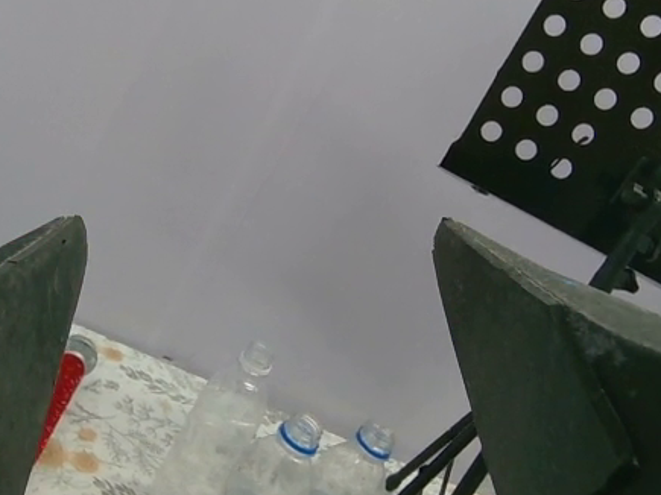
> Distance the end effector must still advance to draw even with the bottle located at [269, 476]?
0.015 metres
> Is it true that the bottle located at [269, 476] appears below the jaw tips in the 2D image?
yes
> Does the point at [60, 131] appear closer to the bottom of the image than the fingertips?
no
